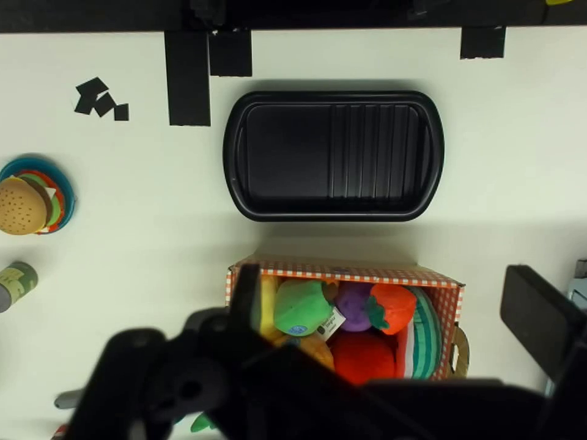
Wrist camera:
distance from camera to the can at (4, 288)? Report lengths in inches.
Roughly 21.6 in.
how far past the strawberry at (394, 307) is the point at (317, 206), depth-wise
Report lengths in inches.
Roughly 3.3 in.
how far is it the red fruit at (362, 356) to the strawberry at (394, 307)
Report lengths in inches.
Roughly 3.3 in.
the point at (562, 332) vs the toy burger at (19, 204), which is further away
The toy burger at (19, 204).
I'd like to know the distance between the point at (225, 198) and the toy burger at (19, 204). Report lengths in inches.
Roughly 9.2 in.
